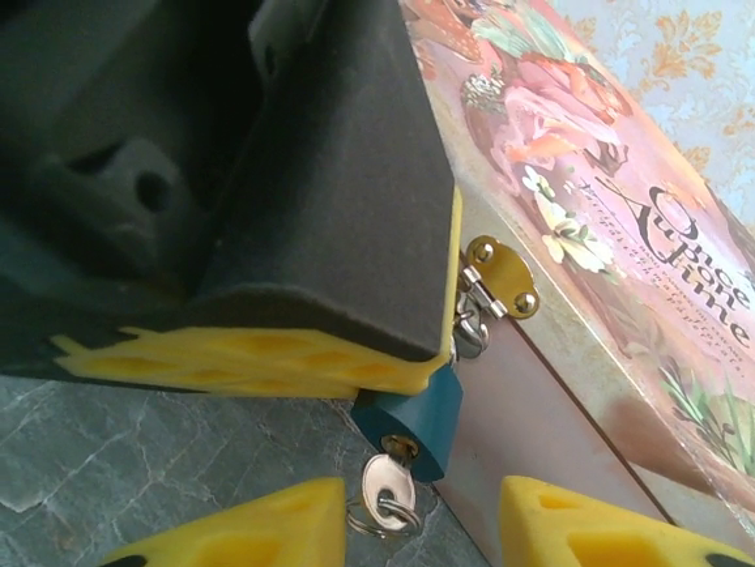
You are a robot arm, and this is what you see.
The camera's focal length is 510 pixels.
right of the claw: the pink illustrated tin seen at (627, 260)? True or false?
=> True
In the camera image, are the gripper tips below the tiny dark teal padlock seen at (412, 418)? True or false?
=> True.
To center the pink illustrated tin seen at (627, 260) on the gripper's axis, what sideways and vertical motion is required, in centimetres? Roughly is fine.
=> The gripper should go 6 centimetres right and 2 centimetres up.
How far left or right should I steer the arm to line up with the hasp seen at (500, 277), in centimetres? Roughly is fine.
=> Approximately 2 centimetres right.
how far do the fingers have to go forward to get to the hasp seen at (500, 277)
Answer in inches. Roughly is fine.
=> Still 2 inches.
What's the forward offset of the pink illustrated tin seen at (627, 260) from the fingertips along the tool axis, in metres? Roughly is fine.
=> About 0.07 metres along the axis.
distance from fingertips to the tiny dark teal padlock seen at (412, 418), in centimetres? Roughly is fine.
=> Distance is 2 centimetres.
